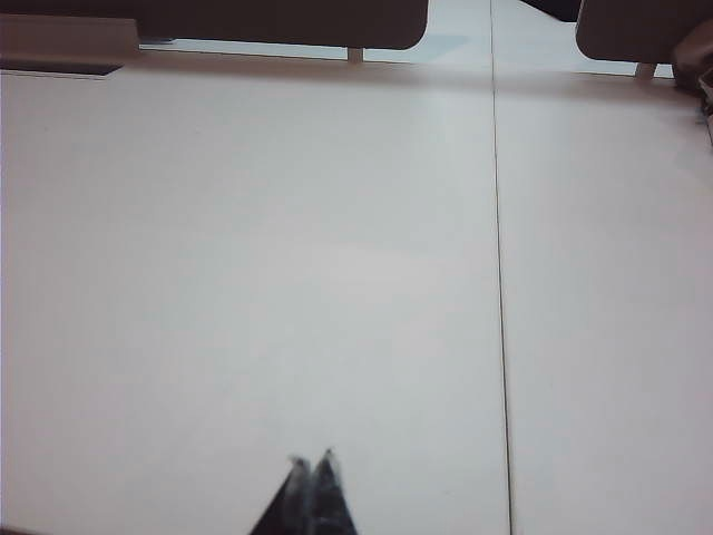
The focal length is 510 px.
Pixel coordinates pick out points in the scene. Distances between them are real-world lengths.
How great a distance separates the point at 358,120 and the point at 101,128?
0.895ft

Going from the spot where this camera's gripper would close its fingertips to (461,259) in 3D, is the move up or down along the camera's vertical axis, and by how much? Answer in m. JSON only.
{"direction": "up", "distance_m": 0.042}

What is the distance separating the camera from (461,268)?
0.344 m

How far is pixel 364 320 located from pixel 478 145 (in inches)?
11.12

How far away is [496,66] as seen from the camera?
2.389 feet

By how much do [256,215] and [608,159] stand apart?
0.332 meters

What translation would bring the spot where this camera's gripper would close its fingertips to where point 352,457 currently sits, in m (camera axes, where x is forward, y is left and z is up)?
(0.133, -0.004, -0.049)

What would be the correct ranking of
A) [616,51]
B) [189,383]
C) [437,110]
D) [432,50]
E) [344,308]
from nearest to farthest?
[189,383] → [344,308] → [437,110] → [616,51] → [432,50]

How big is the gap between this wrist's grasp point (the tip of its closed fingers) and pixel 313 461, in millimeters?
6

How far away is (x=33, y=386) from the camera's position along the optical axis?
262mm

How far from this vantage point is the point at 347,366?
0.895ft

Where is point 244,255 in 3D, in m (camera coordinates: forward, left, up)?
(0.355, 0.083, 0.007)

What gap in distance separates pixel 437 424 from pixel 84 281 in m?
0.244

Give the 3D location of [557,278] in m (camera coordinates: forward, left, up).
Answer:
(0.335, -0.128, -0.008)

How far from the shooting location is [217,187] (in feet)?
1.430

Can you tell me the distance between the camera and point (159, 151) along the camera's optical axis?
49.6 centimetres

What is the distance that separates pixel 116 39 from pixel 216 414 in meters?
0.710

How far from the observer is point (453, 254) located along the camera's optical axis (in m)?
0.356

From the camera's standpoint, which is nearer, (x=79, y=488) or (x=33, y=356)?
(x=79, y=488)

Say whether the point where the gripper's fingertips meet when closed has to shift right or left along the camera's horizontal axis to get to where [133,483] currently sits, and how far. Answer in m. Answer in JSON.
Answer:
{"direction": "left", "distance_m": 0.090}

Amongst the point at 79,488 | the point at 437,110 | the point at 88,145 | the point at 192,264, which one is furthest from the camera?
the point at 437,110

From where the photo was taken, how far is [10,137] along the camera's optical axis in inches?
20.62

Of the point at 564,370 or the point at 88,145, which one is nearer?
the point at 564,370

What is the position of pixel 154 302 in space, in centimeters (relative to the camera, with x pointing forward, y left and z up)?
(31.5, 12.9, -2.3)

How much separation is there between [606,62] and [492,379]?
0.660 meters

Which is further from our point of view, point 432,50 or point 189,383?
point 432,50

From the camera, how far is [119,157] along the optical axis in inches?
19.04
